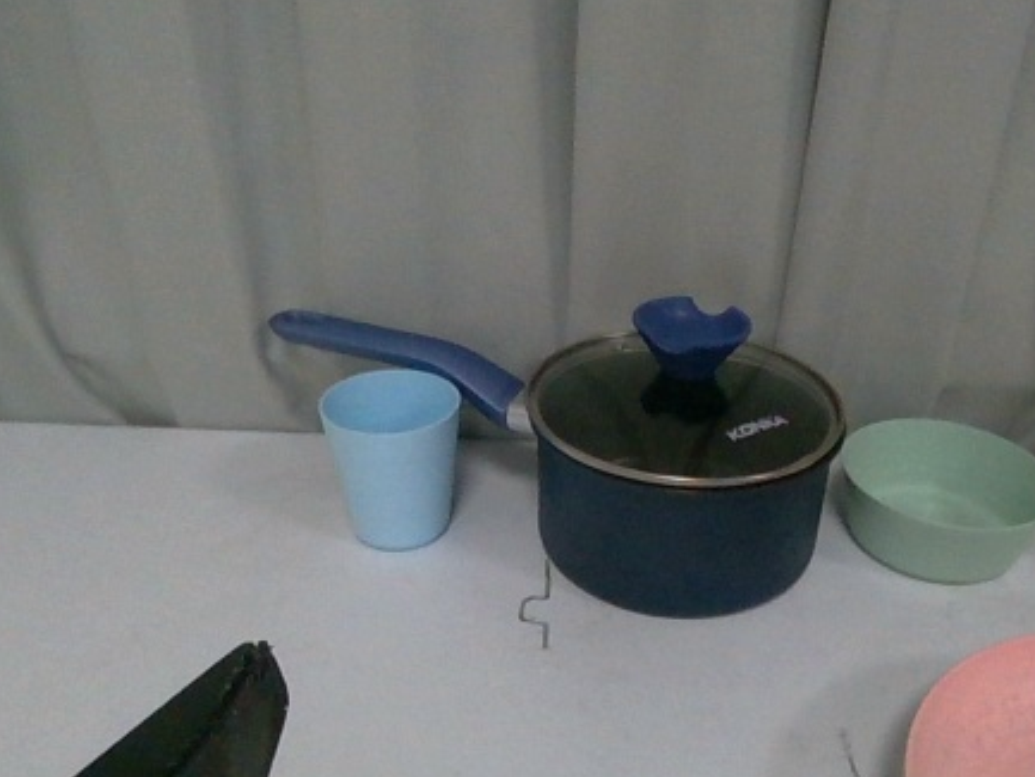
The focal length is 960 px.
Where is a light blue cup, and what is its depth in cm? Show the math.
Pixel: (407, 474)
Endpoints: (390, 371), (390, 548)
Size in pixels = 548 - 371 = 177 px
Physical size ≈ 10.3 cm
Depth = focal length × physical size / size in pixels = 960 × 10.3 / 177 = 55.9 cm
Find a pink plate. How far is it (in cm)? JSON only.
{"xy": [1002, 747], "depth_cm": 41.5}
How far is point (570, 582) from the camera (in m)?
0.530
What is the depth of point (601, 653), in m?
0.481
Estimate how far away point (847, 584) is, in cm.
53.2
